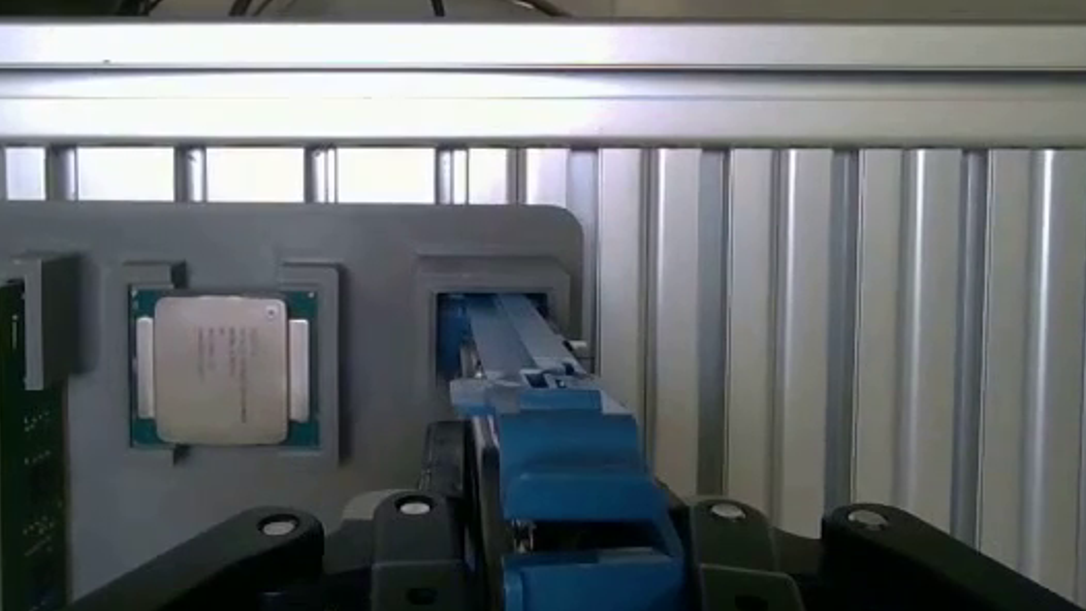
Width-wise, the small square silver CPU chip at column 221, row 345 comes in at 0.038 meters.
